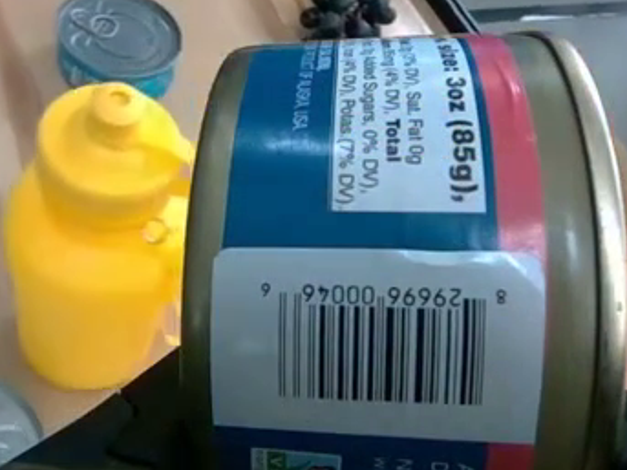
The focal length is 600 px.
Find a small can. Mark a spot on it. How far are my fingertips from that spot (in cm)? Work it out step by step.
Where the fingertips would meet: pixel (362, 347), depth: about 10.9 cm
Small can: pixel (117, 30), depth: about 41.3 cm
Forward = object depth - fingertip depth = 41.3 - 10.9 = 30.4 cm
Right of the fingertips: about -14.1 cm
Down from the fingertips: about -16.8 cm
Distance = sqrt(forward^2 + right^2 + down^2) = sqrt(30.4^2 + (-14.1)^2 + (-16.8)^2) = 37.5 cm
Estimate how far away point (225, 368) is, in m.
0.061
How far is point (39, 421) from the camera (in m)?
0.306
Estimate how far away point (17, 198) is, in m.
0.218
